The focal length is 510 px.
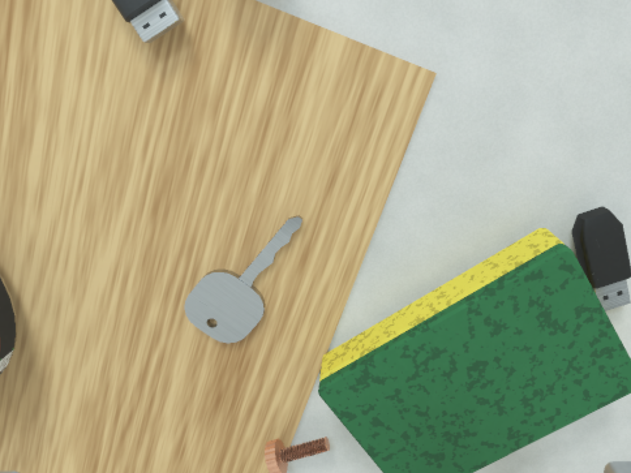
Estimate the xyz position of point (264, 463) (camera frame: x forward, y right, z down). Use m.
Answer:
(0.222, -0.022, 0.099)

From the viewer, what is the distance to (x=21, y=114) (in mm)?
183

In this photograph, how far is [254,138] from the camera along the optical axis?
179 mm

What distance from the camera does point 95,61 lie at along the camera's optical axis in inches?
6.91

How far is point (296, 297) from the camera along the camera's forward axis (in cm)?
19.6

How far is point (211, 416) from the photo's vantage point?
21.6cm

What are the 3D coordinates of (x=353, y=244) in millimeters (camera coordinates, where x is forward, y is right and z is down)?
(188, 15, 3)

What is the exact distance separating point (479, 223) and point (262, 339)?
0.095 m

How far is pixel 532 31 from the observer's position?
0.530ft

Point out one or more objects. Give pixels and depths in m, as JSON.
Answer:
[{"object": "bolt", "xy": [286, 454], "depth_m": 0.209}, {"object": "USB stick", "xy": [604, 256], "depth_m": 0.172}, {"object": "sponge", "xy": [479, 368], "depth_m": 0.172}, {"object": "key", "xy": [235, 293], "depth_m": 0.194}]

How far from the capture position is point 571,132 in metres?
0.170

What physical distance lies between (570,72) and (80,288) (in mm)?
191

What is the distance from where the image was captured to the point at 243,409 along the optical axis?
21.4cm
